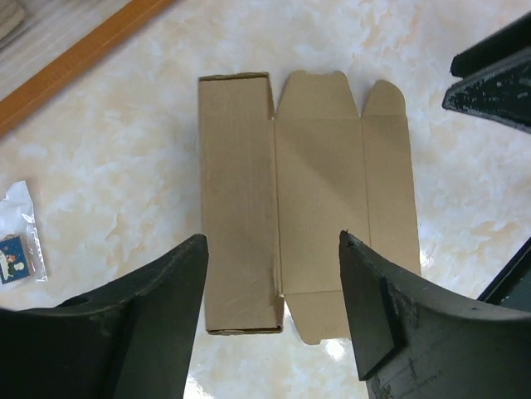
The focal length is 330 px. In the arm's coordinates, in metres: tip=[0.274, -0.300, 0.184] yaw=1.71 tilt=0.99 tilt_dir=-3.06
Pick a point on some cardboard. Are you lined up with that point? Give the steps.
Cardboard: pixel (342, 176)
Going straight down, the gripper lands at: (265, 241)
Gap right in the image ≈ 0.082 m
Gap up in the image ≈ 0.063 m
Image right, in the arm's axes = (cos(yaw), sin(yaw)) = (cos(1.71), sin(1.71)) = (-0.139, 0.990)
Image up, in the arm's axes = (-sin(yaw), cos(yaw)) = (-0.990, -0.139)
Move = gap right × image right + gap up × image up = 0.082 × (-0.139, 0.990) + 0.063 × (-0.990, -0.139) = (-0.074, 0.072) m
Goal = tip + move = (0.274, -0.300) + (-0.074, 0.072) = (0.200, -0.228) m
Distance to move = √((-0.074)² + 0.072²) = 0.103 m
Lined up (within 0.02 m)? 0.103 ≥ 0.02, so no
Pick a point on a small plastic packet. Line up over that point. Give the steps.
Small plastic packet: pixel (21, 253)
Going straight down, the gripper lands at: (265, 241)
Gap right in the image ≈ -0.219 m
Gap up in the image ≈ -0.011 m
Image right, in the arm's axes = (cos(yaw), sin(yaw)) = (cos(1.71), sin(1.71)) = (-0.139, 0.990)
Image up, in the arm's axes = (-sin(yaw), cos(yaw)) = (-0.990, -0.139)
Move = gap right × image right + gap up × image up = -0.219 × (-0.139, 0.990) + (-0.011) × (-0.990, -0.139) = (0.041, -0.215) m
Goal = tip + move = (0.274, -0.300) + (0.041, -0.215) = (0.315, -0.515) m
Distance to move = √(0.041² + (-0.215)²) = 0.219 m
Lined up to begin with (within 0.02 m)? 0.219 ≥ 0.02, so no
